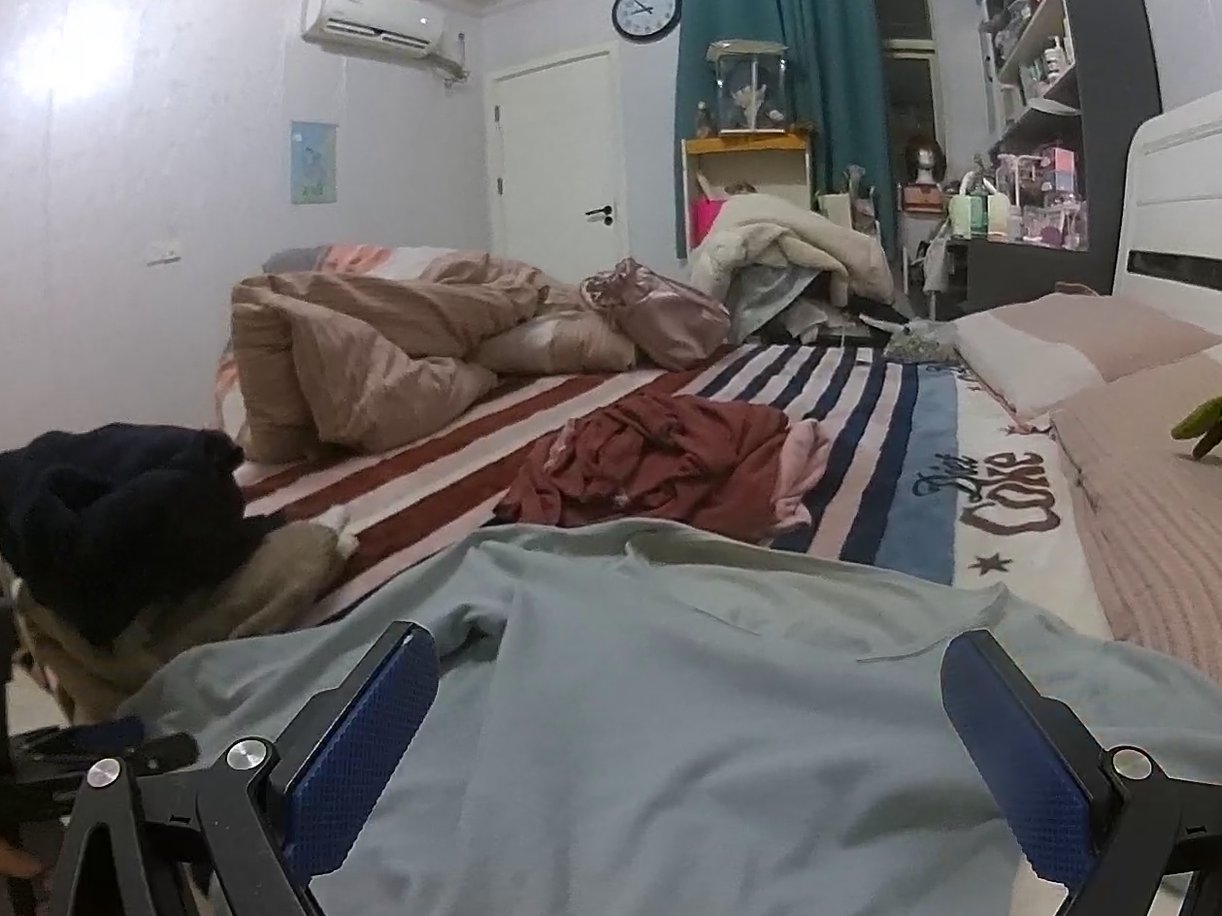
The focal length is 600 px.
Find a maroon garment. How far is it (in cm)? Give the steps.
Location: (658, 455)
Edges: (528, 454), (778, 472)
Apparent size = sqrt((778 - 528)^2 + (472 - 454)^2) = 251 px
Physical size ≈ 26.3 cm
Depth = focal length * physical size / apparent size = 600 * 26.3 / 251 = 62.9 cm
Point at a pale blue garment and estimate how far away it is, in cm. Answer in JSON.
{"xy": [690, 814], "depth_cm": 24.6}
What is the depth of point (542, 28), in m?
3.00
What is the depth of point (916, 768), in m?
0.23
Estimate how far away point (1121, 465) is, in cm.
46.1
